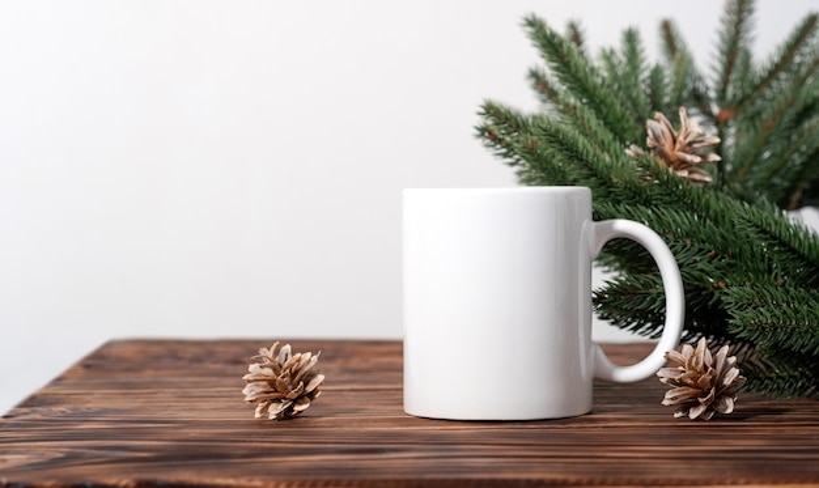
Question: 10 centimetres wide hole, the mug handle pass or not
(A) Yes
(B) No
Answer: A

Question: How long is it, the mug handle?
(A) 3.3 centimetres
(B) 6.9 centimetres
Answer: B

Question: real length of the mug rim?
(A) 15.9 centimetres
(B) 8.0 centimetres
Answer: B

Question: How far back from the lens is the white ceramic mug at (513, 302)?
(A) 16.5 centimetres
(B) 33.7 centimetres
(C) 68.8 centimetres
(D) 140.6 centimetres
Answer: C

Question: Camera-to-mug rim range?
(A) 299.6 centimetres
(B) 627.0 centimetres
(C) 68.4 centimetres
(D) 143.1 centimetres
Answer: C

